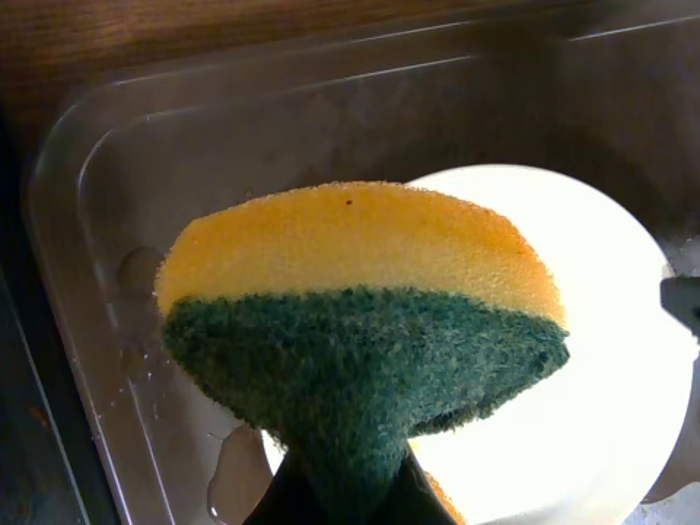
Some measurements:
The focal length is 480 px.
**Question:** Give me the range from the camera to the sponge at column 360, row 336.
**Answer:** 5.8 centimeters

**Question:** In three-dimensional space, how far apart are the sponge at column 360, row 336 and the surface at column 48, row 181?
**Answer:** 16.9 centimeters

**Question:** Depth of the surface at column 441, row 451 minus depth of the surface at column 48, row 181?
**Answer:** 3.1 centimeters

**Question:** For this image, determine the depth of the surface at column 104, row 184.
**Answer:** 18.7 centimeters

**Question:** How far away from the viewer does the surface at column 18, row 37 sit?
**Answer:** 17.6 centimeters

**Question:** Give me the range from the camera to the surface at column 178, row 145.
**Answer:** 18.8 centimeters

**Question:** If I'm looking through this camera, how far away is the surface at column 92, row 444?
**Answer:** 19.9 centimeters

